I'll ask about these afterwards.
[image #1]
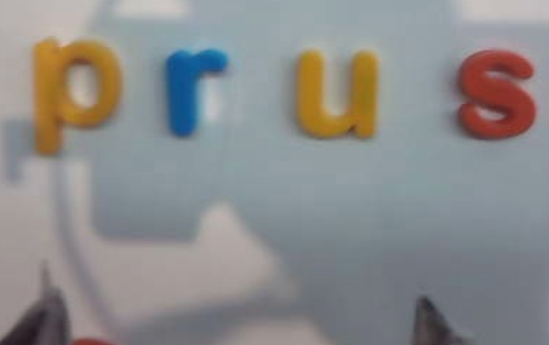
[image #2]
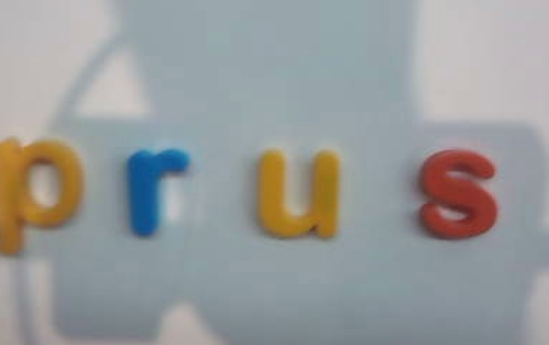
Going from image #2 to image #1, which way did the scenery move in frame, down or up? Up.
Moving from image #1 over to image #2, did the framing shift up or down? Up.
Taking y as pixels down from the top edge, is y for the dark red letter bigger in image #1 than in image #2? No.
